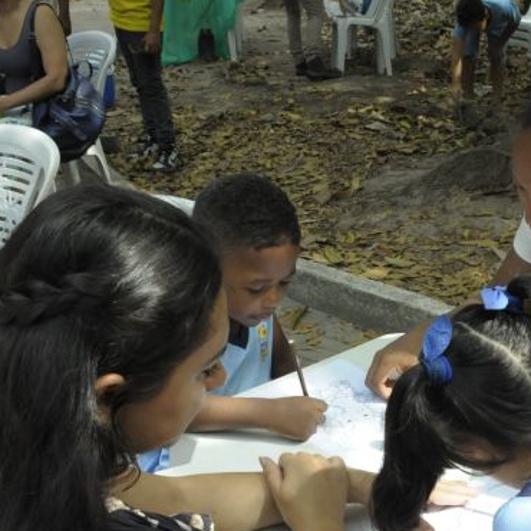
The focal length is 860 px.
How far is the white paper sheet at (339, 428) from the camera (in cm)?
181.9
